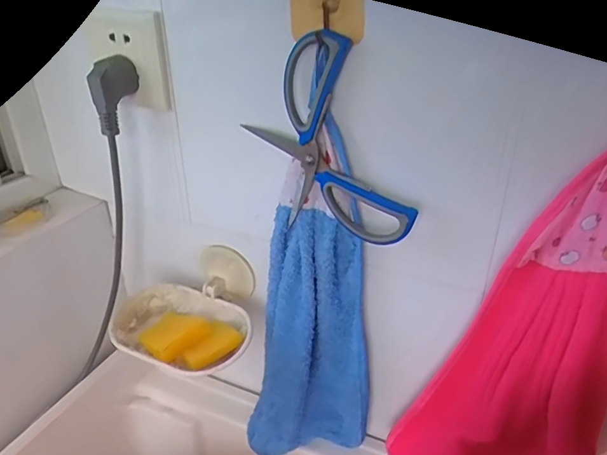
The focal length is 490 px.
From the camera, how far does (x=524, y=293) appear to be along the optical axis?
1.252 ft

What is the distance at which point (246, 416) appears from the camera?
0.59m

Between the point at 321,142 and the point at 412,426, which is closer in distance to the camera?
the point at 321,142

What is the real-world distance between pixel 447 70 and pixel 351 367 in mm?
309

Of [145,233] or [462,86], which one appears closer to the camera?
[462,86]

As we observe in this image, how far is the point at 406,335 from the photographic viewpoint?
0.49 metres

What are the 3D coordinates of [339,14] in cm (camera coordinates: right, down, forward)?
(2.7, -16.1, 37.3)

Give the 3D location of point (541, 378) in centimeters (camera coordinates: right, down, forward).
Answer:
(19.8, 12.5, 40.9)

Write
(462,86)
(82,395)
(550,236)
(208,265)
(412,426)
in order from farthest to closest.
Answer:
(82,395) → (208,265) → (412,426) → (550,236) → (462,86)

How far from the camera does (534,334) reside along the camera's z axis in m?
0.40

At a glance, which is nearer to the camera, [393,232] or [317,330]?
[393,232]

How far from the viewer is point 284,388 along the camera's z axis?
0.50m

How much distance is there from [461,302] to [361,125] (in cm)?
18.7

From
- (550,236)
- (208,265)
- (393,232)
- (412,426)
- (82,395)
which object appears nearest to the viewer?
(550,236)

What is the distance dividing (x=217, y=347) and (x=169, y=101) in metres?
0.24

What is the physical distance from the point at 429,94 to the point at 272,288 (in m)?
0.24

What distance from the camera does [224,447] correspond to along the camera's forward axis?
0.61 metres

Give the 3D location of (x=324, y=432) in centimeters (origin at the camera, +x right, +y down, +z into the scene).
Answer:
(2.4, 23.1, 55.6)

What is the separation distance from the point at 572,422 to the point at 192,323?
1.143 ft

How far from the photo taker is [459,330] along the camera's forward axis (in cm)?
46.2

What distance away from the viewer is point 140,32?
1.434 ft

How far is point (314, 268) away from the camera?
1.477 feet

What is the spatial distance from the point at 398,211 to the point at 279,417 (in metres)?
0.26
